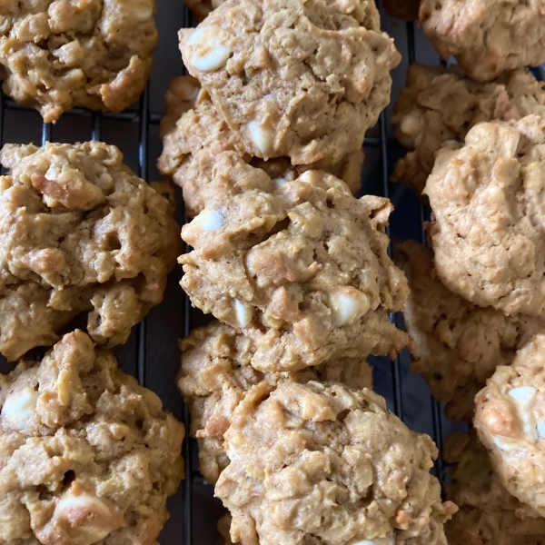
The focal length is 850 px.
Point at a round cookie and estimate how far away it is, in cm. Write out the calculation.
Pixel: (294, 266)
Edges: (205, 208), (405, 341)
Apparent span = sqrt((405 - 205)^2 + (341 - 208)^2) = 240 px
True span ≈ 6.0 cm
Distance = focal length * true span / apparent span = 850 * 6.0 / 240 = 21.2 cm
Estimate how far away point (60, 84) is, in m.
0.23
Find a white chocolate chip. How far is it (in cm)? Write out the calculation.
Pixel: (208, 48)
Edges: (204, 26), (213, 71)
Apparent span = sqrt((213 - 204)^2 + (71 - 26)^2) = 46 px
True span ≈ 1.2 cm
Distance = focal length * true span / apparent span = 850 * 1.2 / 46 = 22.2 cm
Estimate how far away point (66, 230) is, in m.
0.22
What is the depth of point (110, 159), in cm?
23.4
